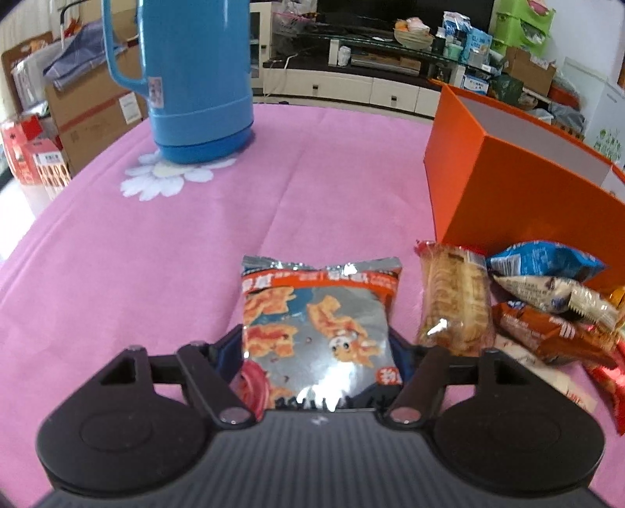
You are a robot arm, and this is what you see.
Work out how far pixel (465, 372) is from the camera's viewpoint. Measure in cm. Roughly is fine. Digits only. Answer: 9
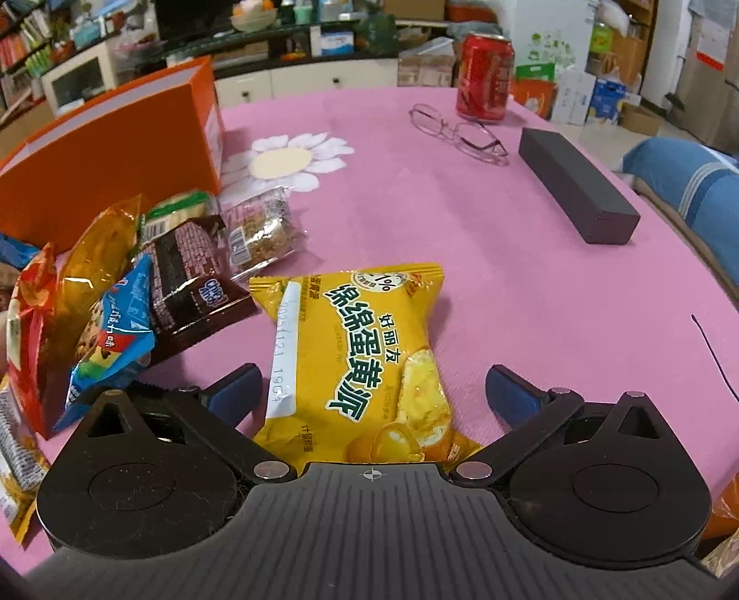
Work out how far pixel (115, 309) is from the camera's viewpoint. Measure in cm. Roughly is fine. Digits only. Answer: 14
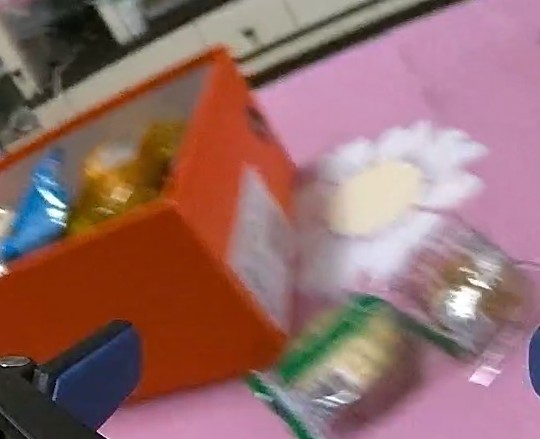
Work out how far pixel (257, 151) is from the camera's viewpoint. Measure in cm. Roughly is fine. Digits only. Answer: 35
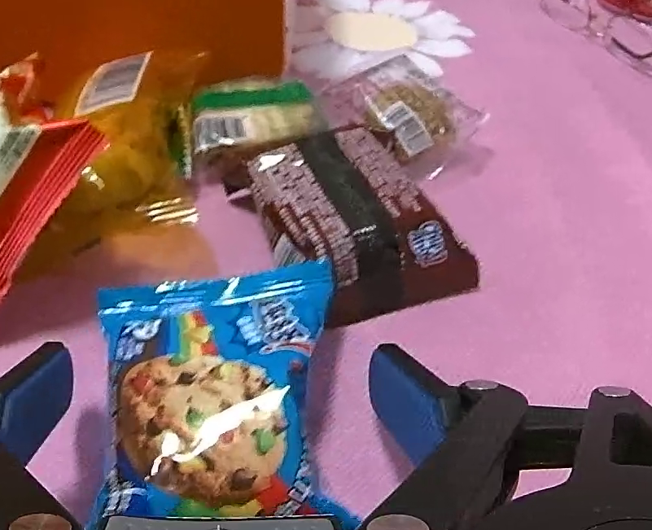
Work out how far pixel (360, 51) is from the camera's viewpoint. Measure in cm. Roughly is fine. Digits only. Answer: 35
